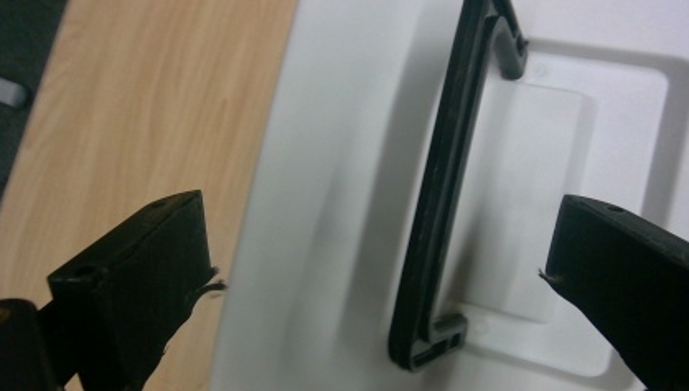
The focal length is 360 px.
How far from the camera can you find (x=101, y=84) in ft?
1.079

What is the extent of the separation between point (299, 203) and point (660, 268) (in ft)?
0.356

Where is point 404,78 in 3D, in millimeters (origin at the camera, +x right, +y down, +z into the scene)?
(24, -46, 140)

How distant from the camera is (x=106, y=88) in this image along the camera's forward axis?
32.8 cm

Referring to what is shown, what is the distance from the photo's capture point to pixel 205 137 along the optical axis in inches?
12.02

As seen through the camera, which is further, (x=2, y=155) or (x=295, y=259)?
(x=2, y=155)

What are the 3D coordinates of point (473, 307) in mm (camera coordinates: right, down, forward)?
(46, 40, 126)

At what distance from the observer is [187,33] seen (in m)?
0.316

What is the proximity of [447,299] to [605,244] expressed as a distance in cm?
6.3

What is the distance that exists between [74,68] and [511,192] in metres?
0.396

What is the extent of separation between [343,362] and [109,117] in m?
0.317

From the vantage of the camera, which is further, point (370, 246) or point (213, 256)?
point (213, 256)

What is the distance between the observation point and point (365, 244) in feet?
0.445

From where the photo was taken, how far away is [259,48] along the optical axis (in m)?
0.302

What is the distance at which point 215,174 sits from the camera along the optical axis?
301 millimetres

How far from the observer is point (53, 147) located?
334mm

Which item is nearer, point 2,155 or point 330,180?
point 330,180
